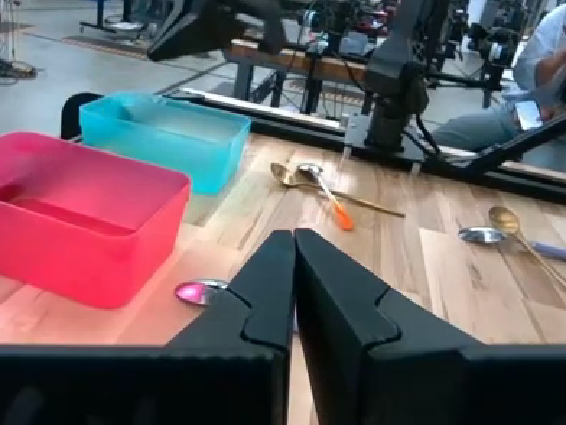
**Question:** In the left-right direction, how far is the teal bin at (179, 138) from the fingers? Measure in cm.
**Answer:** Left 9.4 centimeters.

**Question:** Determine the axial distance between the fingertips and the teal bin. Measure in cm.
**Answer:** 40.3 centimeters.

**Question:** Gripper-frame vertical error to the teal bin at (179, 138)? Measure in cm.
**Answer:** Down 8.7 centimeters.

